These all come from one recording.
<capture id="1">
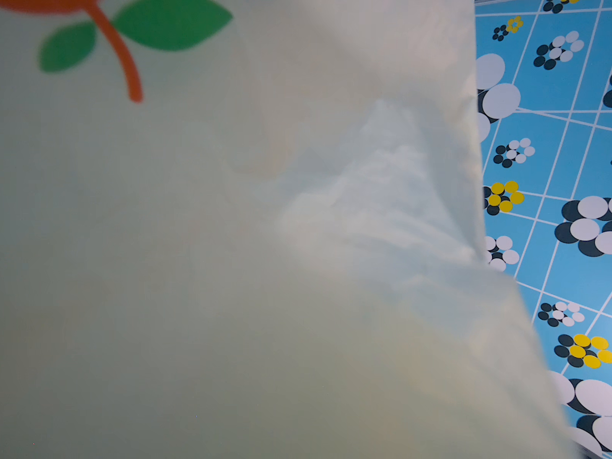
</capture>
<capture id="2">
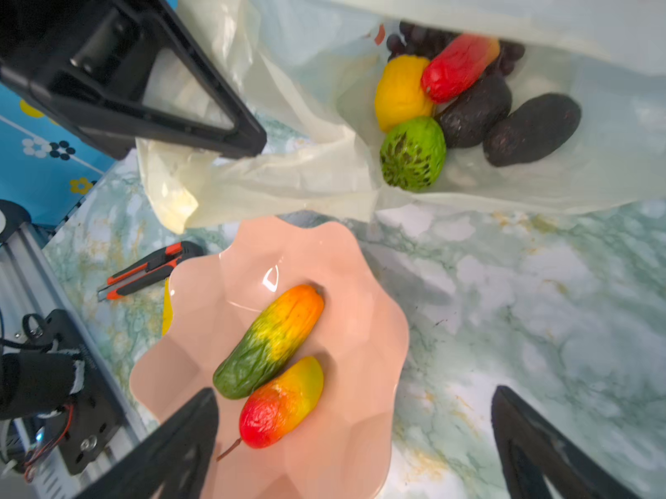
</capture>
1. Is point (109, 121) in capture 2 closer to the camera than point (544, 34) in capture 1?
yes
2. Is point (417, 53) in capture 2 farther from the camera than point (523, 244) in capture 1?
no
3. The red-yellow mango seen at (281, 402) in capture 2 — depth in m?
0.239 m
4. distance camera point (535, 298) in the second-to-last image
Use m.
0.609 m
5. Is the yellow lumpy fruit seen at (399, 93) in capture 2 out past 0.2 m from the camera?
yes
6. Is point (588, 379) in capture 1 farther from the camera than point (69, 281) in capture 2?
yes
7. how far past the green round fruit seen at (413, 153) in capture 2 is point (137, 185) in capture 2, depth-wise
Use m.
0.211 m
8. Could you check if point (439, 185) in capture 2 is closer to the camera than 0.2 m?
no
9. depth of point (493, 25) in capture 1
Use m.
0.562 m
